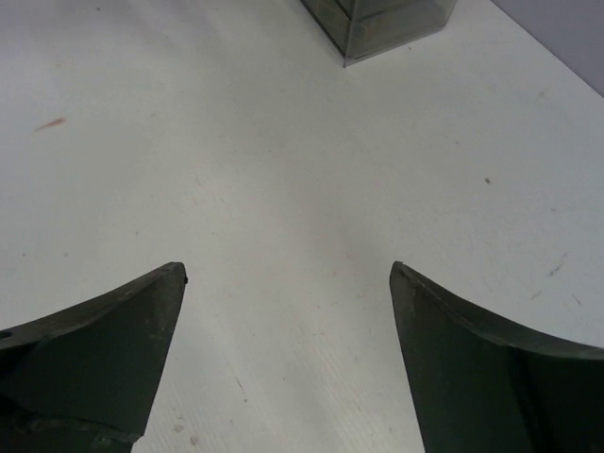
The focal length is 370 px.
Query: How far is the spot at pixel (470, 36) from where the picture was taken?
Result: 49.2 cm.
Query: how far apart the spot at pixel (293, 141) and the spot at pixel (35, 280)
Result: 28.4 cm.
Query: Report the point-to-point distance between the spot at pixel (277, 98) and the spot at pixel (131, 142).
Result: 17.0 cm.
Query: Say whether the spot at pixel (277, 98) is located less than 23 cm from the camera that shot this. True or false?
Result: False.
